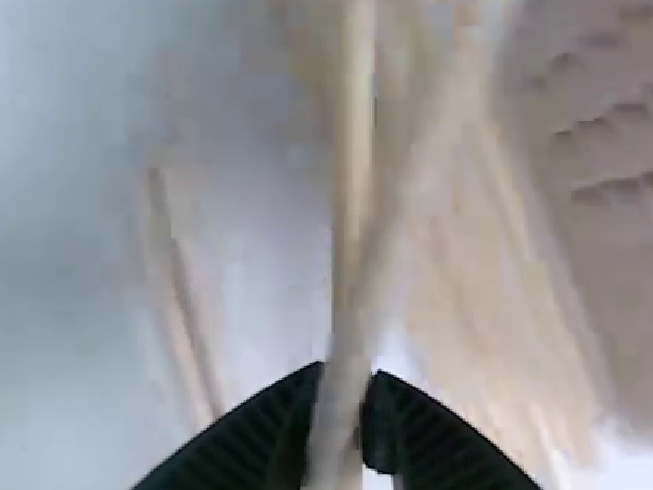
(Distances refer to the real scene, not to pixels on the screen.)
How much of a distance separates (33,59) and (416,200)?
11.6cm

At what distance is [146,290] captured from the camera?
0.631 ft

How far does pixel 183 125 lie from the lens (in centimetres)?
19.8

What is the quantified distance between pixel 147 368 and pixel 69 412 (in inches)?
0.93

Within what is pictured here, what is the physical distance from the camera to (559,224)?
20.9 cm

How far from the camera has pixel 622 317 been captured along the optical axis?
0.637 ft

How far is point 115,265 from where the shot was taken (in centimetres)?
19.2

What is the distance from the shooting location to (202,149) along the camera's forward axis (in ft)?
0.65

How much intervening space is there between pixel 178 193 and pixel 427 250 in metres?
0.08

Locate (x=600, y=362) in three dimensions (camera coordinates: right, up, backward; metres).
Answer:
(0.089, -0.038, -0.209)

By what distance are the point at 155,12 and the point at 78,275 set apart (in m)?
0.08

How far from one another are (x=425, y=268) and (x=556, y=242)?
0.04 metres

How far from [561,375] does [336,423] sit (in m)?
0.10

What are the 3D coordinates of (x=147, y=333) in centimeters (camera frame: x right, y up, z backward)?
(-5.1, -2.5, -19.1)

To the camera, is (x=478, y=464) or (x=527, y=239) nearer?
(x=478, y=464)

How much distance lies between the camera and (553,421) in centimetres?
20.6

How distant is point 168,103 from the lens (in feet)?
0.65

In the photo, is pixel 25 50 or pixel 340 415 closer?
pixel 340 415

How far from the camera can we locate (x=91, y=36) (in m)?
0.20

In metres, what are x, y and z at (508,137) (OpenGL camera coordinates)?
(0.058, 0.035, -0.212)

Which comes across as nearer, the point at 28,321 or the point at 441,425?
the point at 441,425
